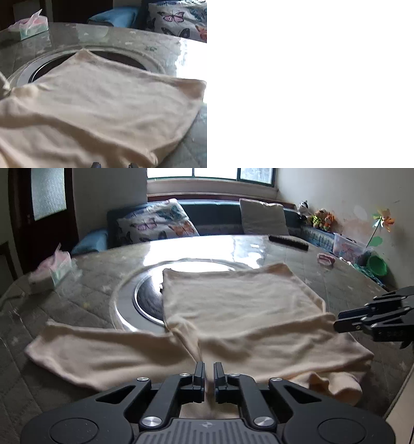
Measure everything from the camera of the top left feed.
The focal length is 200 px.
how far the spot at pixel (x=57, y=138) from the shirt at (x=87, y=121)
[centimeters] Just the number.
4.8
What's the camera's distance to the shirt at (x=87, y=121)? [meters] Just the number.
0.264
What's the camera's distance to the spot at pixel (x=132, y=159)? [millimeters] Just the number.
190
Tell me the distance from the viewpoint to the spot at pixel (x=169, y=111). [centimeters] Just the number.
27.5
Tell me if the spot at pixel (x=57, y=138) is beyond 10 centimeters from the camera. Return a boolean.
True
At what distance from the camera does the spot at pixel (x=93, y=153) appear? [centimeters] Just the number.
20.9
